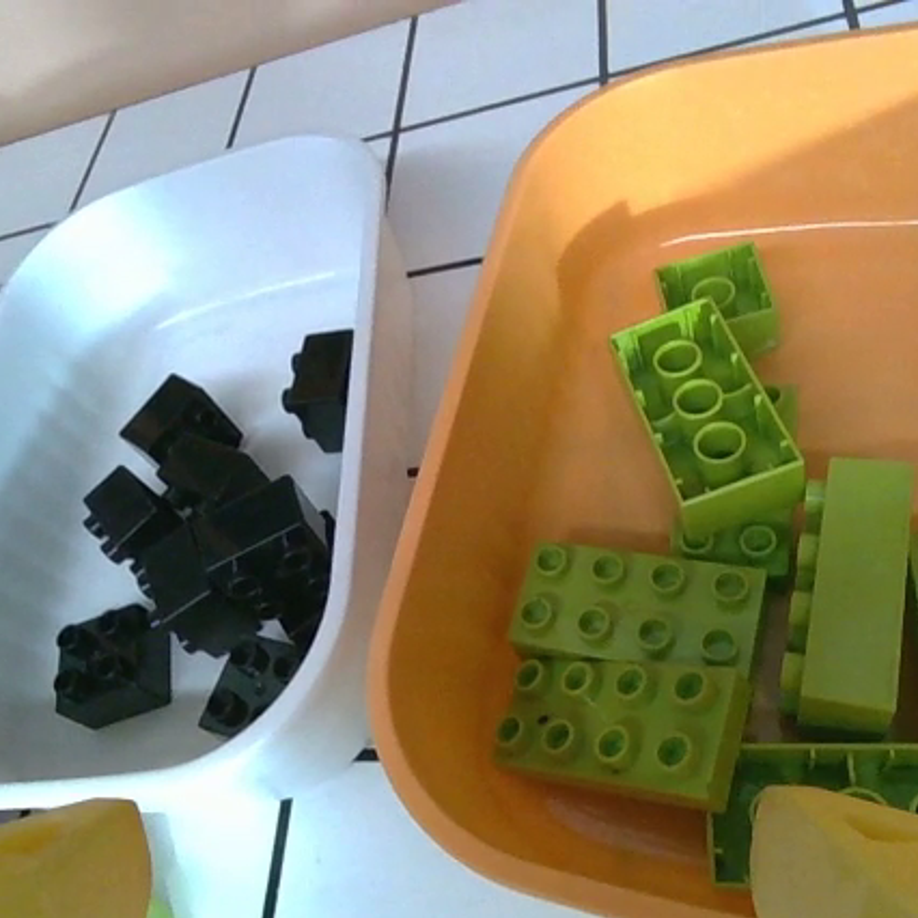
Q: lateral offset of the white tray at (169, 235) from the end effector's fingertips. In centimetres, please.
Approximately 11.0cm to the left.

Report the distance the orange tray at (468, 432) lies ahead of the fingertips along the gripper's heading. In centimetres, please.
Estimated 14.8cm.

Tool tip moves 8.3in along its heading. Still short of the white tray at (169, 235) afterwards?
yep

